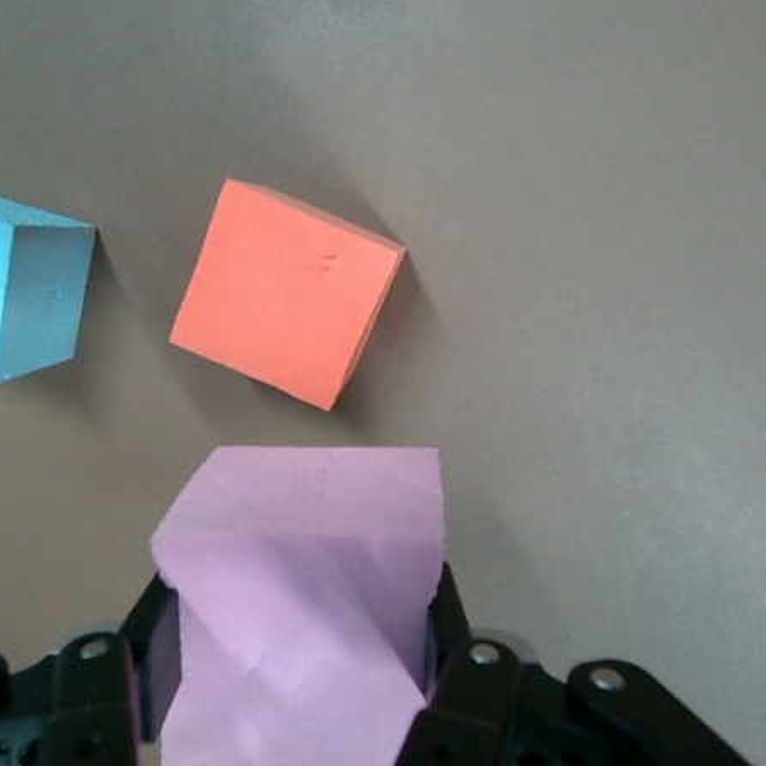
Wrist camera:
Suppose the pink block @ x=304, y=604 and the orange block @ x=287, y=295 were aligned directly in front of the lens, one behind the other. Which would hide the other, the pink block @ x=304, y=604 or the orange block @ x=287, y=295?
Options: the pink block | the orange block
the pink block
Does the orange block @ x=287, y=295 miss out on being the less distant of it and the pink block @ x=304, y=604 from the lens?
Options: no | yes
yes
